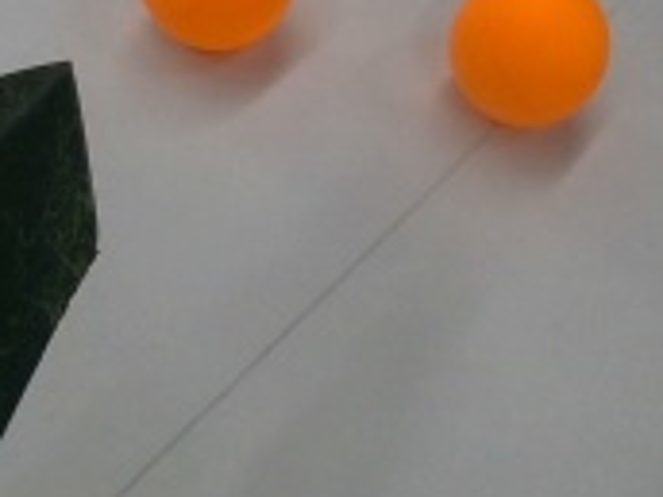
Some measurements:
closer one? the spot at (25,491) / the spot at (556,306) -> The spot at (25,491)
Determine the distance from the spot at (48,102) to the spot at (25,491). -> Approximately 10.3 cm
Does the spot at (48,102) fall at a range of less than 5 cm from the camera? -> No
